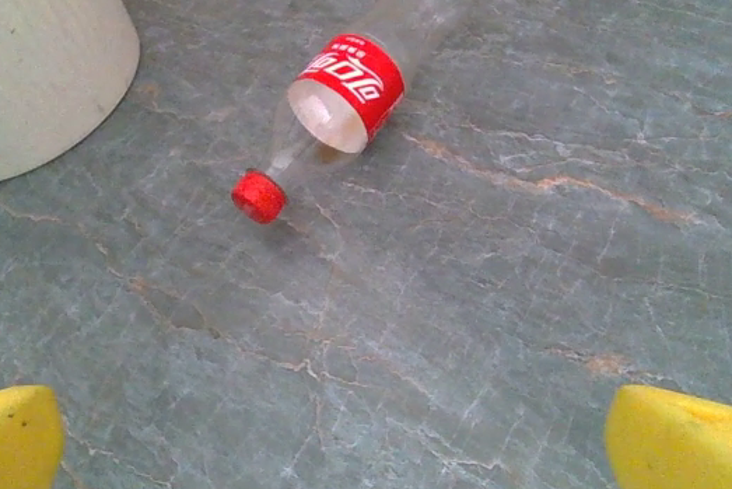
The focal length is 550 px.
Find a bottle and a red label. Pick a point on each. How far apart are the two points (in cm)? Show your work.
Bottle: pixel (333, 111), depth: about 32.8 cm
Red label: pixel (352, 66), depth: about 33.3 cm
Offset across the image: about 3.0 cm
Depth offset = 33.3 - 32.8 = 0.5 cm
Total distance = sqrt(offset across the image^2 + depth offset^2) = sqrt(3.0^2 + 0.5^2) = 3.0 cm
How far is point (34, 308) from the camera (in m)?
0.34
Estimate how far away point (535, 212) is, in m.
0.32
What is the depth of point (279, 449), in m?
0.27
